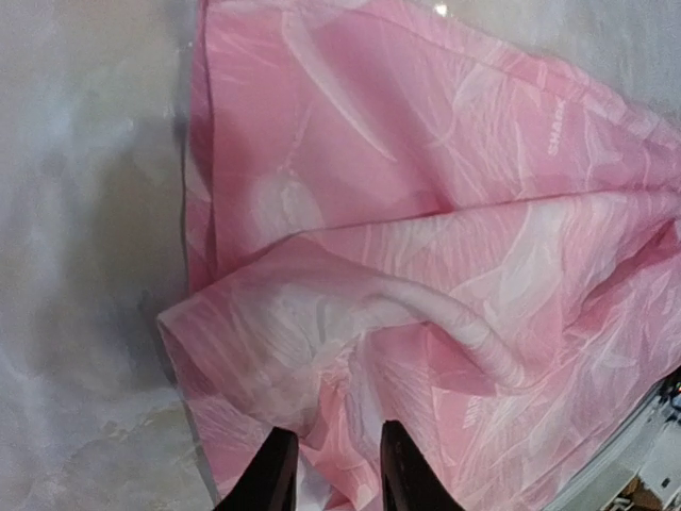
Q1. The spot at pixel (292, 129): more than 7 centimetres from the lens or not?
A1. Yes

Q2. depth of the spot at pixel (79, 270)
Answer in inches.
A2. 3.3

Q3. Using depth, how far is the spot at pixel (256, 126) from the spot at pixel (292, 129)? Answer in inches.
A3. 0.4

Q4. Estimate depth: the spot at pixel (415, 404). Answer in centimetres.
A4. 11.6

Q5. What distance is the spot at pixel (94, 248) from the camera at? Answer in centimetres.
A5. 8.4

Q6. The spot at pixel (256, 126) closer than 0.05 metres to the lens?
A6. No

